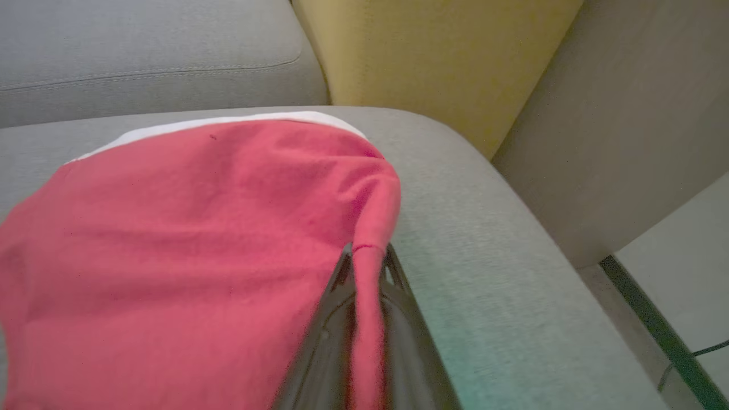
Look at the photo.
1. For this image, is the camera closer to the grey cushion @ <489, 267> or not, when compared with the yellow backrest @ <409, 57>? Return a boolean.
True
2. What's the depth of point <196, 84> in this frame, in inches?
Approx. 14 in.
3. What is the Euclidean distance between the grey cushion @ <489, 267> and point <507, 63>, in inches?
Approx. 13 in.
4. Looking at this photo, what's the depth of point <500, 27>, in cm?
Approx. 33 cm.
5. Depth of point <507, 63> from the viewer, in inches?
Approx. 14 in.
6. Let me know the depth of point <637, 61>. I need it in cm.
Approx. 30 cm.
